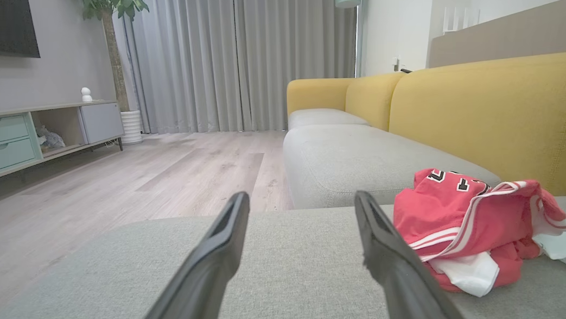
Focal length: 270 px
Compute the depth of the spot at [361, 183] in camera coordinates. 26.0 in
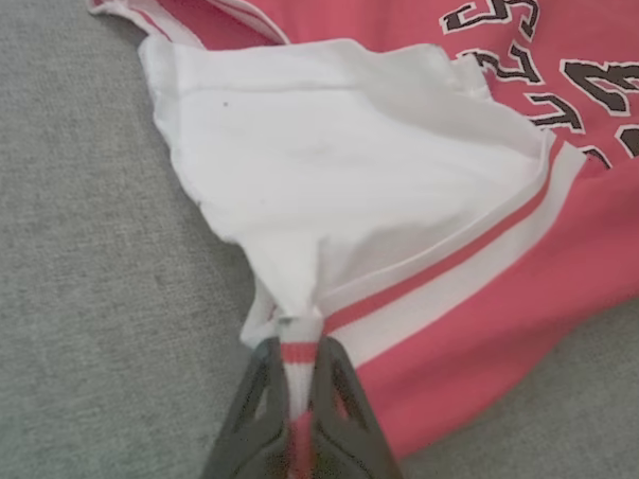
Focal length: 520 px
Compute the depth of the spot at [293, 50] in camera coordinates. 7.4 in
